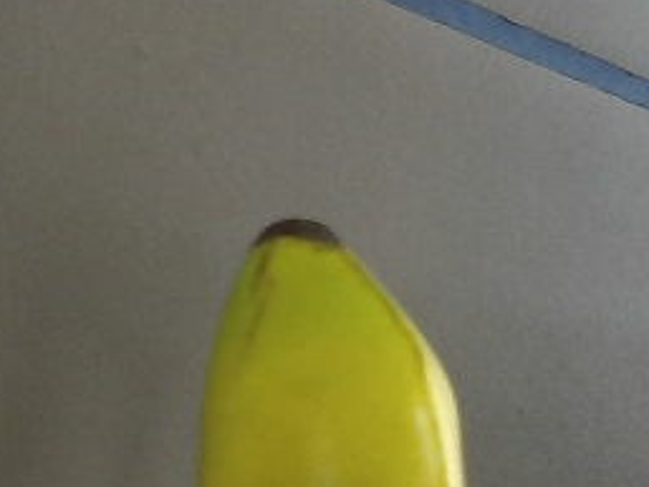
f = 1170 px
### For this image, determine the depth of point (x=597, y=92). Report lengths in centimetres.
That's 38.8 centimetres.

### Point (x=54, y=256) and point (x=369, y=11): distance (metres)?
It comes to 0.116 metres.

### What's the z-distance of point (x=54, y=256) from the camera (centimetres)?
26.9 centimetres, roughly.

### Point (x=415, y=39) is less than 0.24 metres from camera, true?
No

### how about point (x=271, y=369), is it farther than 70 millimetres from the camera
Yes

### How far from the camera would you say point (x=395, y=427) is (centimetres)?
Point (x=395, y=427) sits about 13.3 centimetres away.

